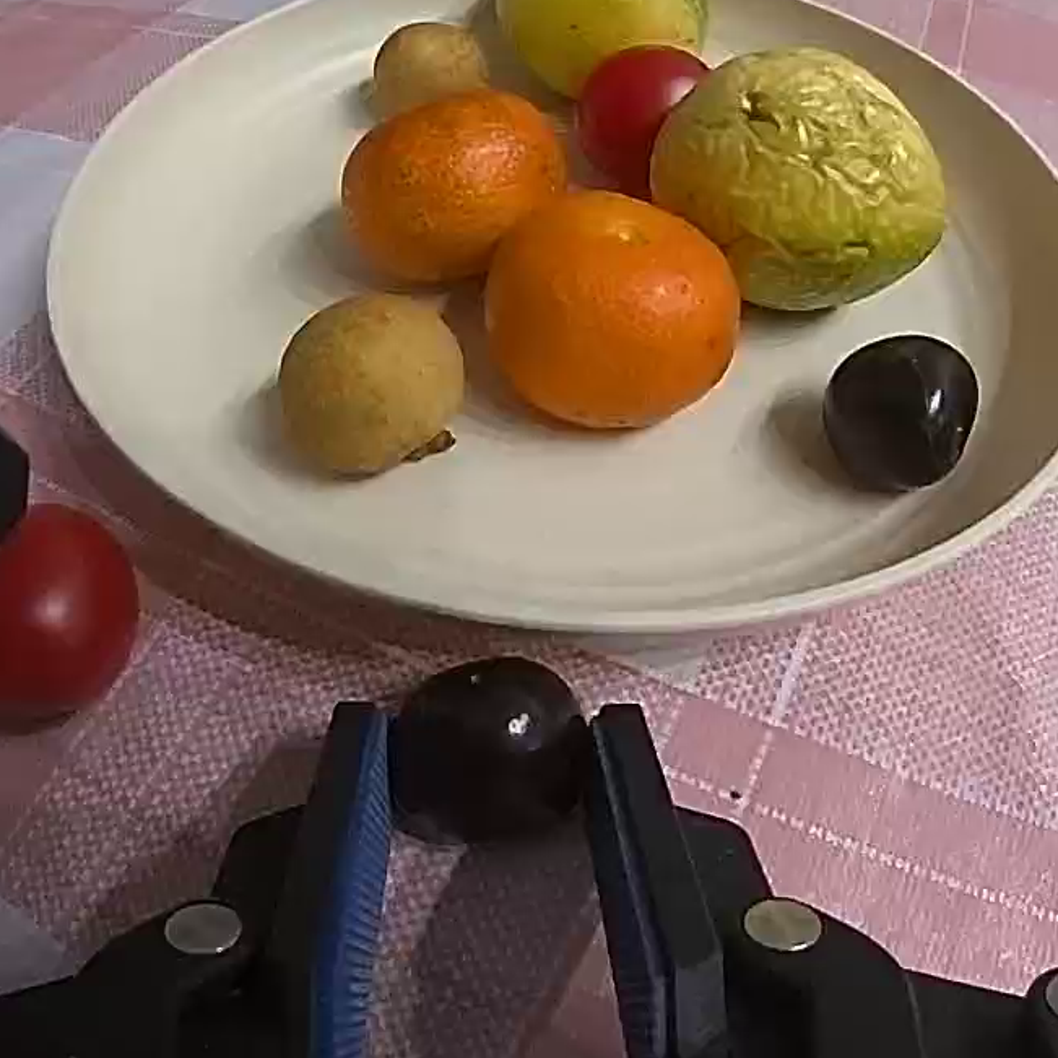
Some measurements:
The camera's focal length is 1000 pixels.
[request] If the camera wanted to lean toward the cream plate at x=179, y=221, which way would it lean, right or left?
[reply] Left.
[request] Suppose you skip the smaller brown fruit at x=431, y=67 except when it is farther from the camera than the dark plum. Do you skip the smaller brown fruit at x=431, y=67?
[reply] No.
[request] If the wrinkled green guava got shoved toward the dark plum, would it move to the right from the camera's view?
[reply] No.
[request] If a person has spotted the smaller brown fruit at x=431, y=67, is looking leftward in the picture the right advice for finding the wrinkled green guava?
[reply] No.
[request] In OpenGL-style texture coordinates with v = 0 at the bottom of the image, which has the smaller v, the brownish round fruit at x=369, y=384 or the smaller brown fruit at x=431, y=67?
[reply] The brownish round fruit.
